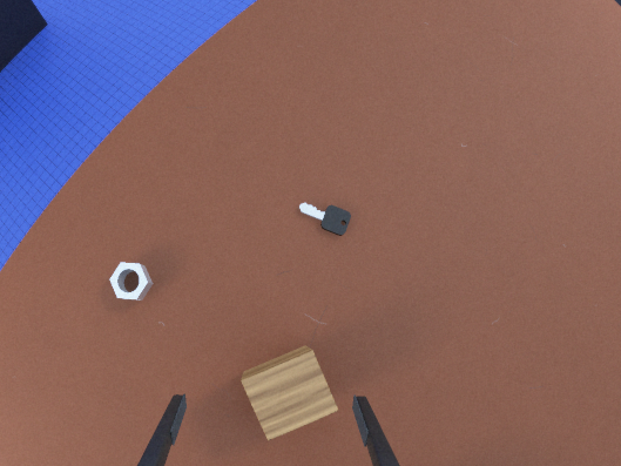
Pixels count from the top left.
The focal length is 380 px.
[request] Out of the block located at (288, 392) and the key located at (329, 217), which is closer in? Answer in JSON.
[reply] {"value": "block"}
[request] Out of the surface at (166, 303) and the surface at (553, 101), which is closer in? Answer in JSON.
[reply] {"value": "surface at (166, 303)"}
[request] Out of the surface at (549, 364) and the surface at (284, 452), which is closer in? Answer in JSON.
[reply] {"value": "surface at (284, 452)"}
